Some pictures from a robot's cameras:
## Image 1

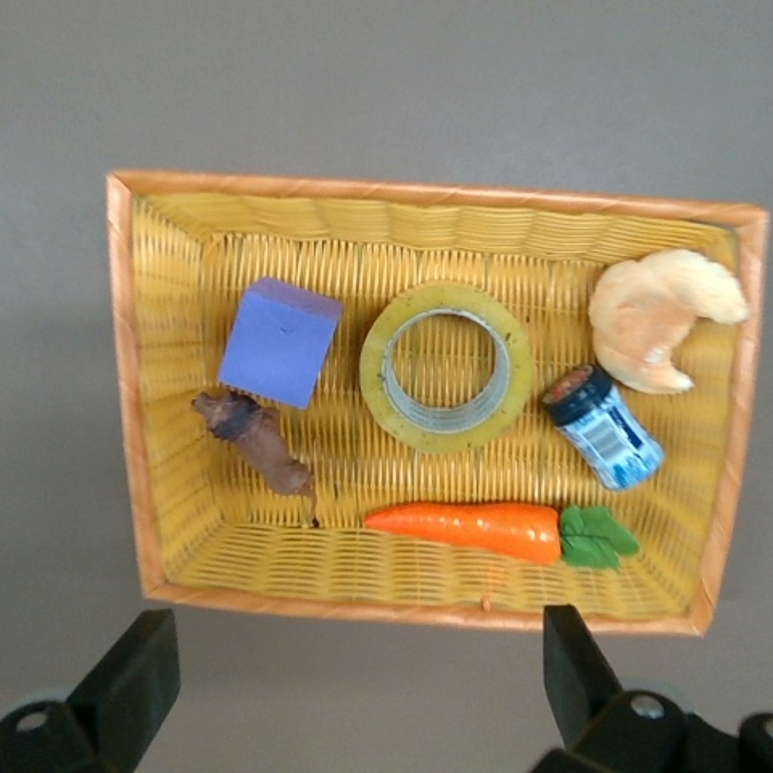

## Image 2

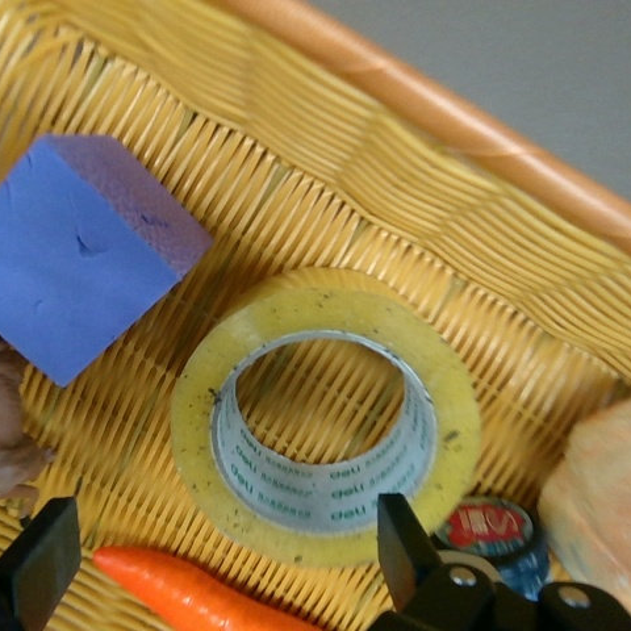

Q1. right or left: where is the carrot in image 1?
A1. right

